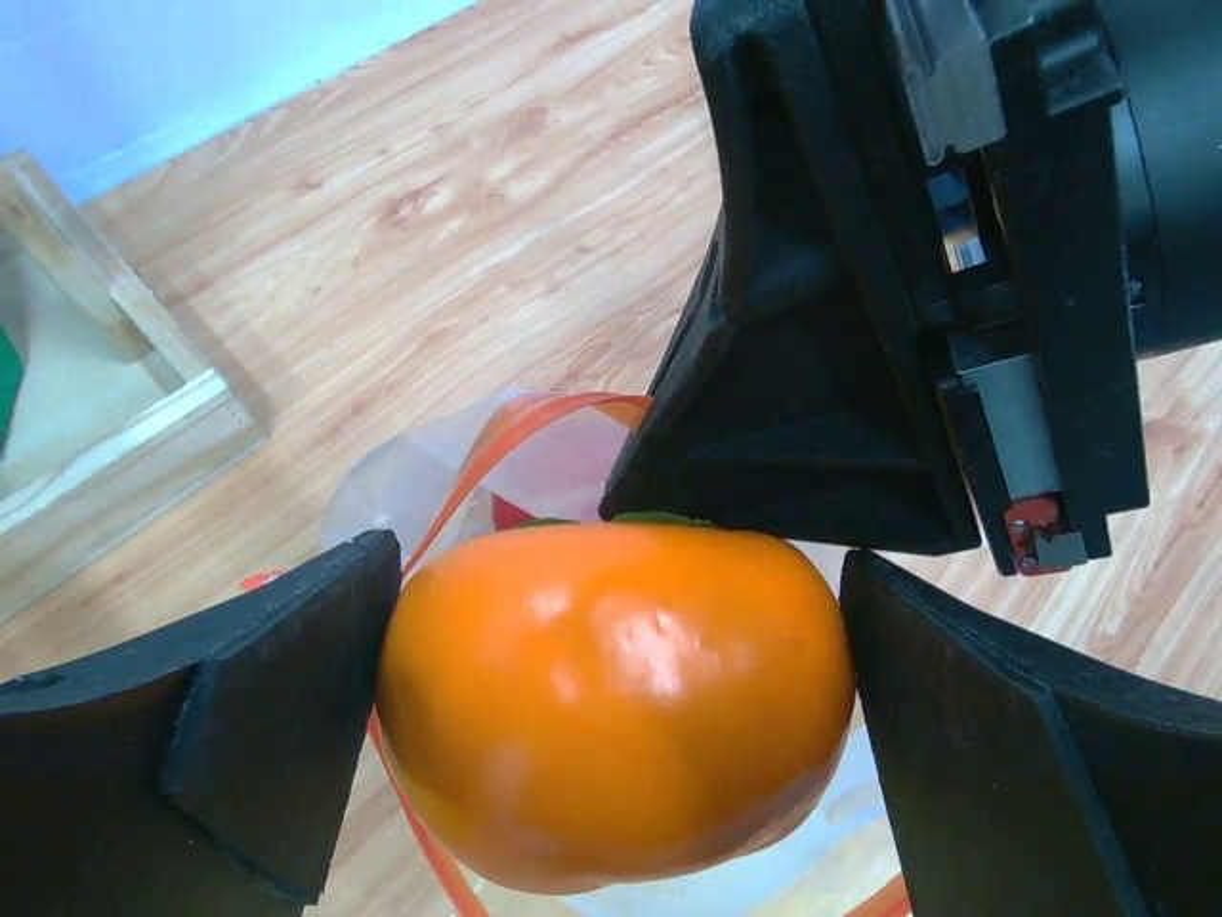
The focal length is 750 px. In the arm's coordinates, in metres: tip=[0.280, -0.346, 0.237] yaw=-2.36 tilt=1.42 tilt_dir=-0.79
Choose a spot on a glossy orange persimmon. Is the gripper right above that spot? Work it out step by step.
Glossy orange persimmon: at (617, 698)
Where the gripper would land: (616, 756)
Gap right in the image ~ 0.001 m
Gap up in the image ~ -0.036 m (as if seen from straight overhead; perspective puts the point's pixel above the landing spot)
Image right, in the arm's axes = (cos(yaw), sin(yaw)) = (cos(-2.36), sin(-2.36)) = (-0.710, -0.704)
Image up, in the arm's axes = (-sin(yaw), cos(yaw)) = (0.704, -0.710)
Move = gap right * image right + gap up * image up = 0.001 * (-0.710, -0.704) + (-0.036) * (0.704, -0.710) = (-0.026, 0.025) m
Target = tip + move = (0.280, -0.346) + (-0.026, 0.025) = (0.254, -0.321) m
Distance to move = sqrt((-0.026)**2 + 0.025**2) = 0.036 m
Lined up (within 0.02 m)? 0.036 >= 0.02, so no
